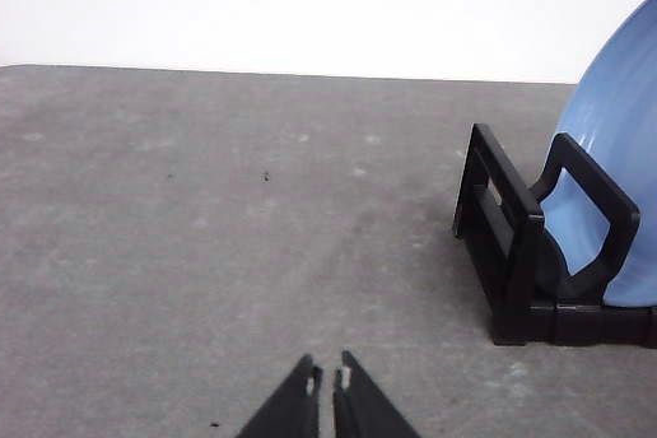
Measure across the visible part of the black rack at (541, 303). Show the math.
Real size ≈ 10.7 cm
Edges: (584, 344), (587, 154)
Size in the image = √((587 − 584)² + (344 − 154)²) = 190 px
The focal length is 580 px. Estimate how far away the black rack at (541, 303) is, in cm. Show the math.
Distance = focal length × real size ÷ size in the image = 580 × 10.7 ÷ 190 = 32.7 cm
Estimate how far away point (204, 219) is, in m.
0.41
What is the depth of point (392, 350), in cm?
30.3
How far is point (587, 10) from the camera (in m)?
0.68
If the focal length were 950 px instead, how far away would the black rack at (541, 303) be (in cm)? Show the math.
Distance = focal length × real size ÷ size in the image = 950 × 10.7 ÷ 190 = 53.5 cm
